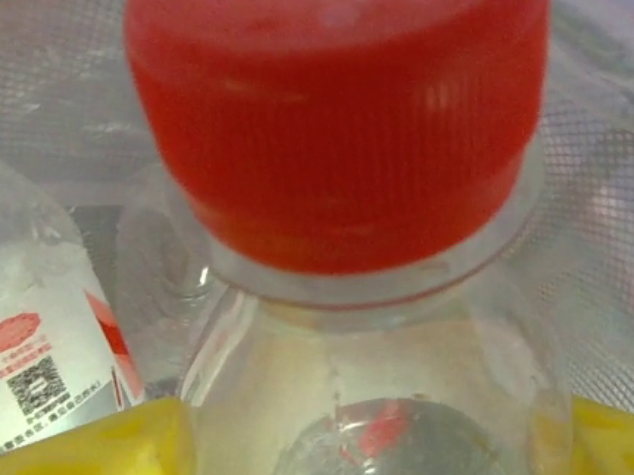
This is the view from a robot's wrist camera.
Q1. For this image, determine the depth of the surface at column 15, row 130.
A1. roughly 7.9 inches

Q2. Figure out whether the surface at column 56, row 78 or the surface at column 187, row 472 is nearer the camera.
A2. the surface at column 187, row 472

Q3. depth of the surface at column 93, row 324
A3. roughly 6.5 inches

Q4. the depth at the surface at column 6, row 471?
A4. roughly 2.9 inches

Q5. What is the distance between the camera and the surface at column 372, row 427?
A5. roughly 3.3 inches

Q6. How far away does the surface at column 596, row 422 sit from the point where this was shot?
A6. roughly 3.1 inches

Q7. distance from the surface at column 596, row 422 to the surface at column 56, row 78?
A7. roughly 7.9 inches

